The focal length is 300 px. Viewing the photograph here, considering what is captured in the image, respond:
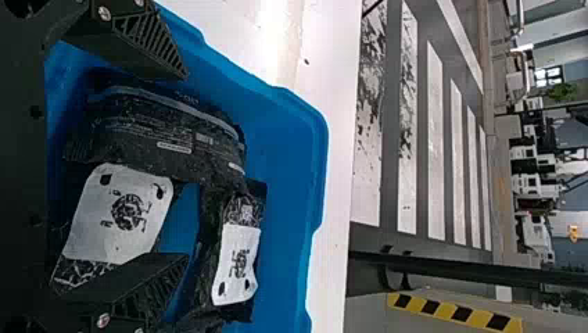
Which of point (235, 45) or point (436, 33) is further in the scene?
point (436, 33)

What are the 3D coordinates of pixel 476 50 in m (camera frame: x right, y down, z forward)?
(3.423, -2.210, 5.759)

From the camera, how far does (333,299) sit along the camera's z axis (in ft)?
1.433

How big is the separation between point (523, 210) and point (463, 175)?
5.310 m

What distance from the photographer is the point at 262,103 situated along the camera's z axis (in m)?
0.283

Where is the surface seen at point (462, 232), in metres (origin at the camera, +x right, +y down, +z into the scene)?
(2.091, 0.860, 3.824)

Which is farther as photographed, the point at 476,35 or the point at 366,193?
the point at 476,35

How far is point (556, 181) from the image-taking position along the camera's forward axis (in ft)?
26.442

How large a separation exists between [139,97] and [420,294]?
7.640ft

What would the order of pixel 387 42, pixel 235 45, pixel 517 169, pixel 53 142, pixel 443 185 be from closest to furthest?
1. pixel 53 142
2. pixel 235 45
3. pixel 387 42
4. pixel 443 185
5. pixel 517 169

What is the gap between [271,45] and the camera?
0.382m

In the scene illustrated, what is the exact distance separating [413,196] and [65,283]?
2.785m

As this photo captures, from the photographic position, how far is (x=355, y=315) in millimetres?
1805

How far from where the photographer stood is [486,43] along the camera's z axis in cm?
616.3

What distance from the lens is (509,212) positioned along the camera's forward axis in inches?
247.73

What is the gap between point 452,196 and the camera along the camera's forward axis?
3.637 m

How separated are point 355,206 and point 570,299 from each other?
10928 millimetres
